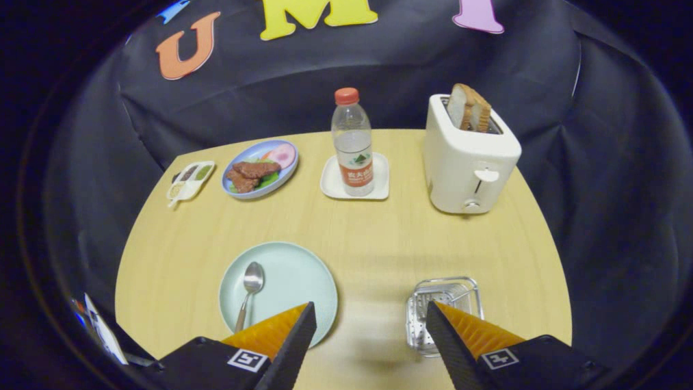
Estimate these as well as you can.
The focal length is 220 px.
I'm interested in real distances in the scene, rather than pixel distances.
The direct distance between pixel (540, 175) and pixel (295, 187) works out to 87.8 centimetres.
Between pixel (540, 175) and pixel (284, 221), the lens is nearest to pixel (284, 221).
Measured point to point, pixel (294, 60) and pixel (393, 224) are 60.9 centimetres apart.
From the lens, pixel (295, 187) is about 48.3 centimetres away.
